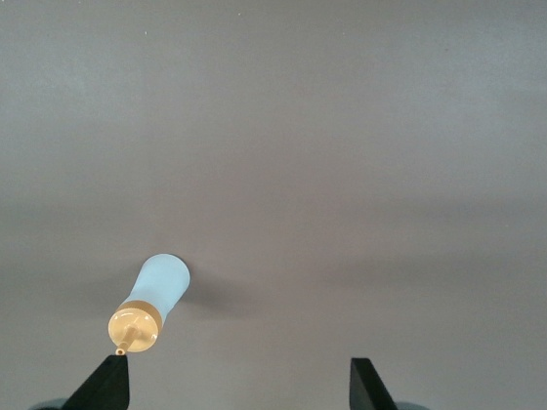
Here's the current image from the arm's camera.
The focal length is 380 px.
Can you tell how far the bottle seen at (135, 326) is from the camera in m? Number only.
0.395
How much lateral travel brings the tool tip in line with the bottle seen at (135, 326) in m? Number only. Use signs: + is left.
0.125
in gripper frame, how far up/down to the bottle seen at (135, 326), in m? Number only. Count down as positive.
0.070
